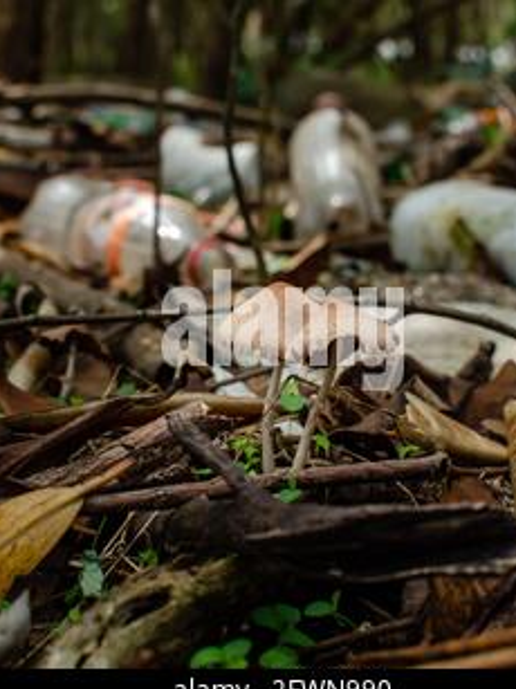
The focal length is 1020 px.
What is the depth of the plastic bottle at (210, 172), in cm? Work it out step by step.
Endpoints: (159, 164), (258, 164)
Real span ≈ 9.7 cm
Span in the image = 258 - 159 = 99 px
Depth = focal length × real span / span in the image = 1020 × 9.7 / 99 = 99.9 cm
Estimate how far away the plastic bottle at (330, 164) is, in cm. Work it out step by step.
Endpoints: (327, 92), (341, 228)
Real span ≈ 12.0 cm
Span in the image = √((341 - 327)² + (228 - 92)²) = 137 px
Depth = focal length × real span / span in the image = 1020 × 12.0 / 137 = 89.3 cm
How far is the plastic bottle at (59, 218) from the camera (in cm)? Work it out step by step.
Endpoints: (83, 175), (36, 253)
Real span ≈ 8.0 cm
Span in the image = √((83 - 36)² + (253 - 175)²) = 91 px
Depth = focal length × real span / span in the image = 1020 × 8.0 / 91 = 89.7 cm
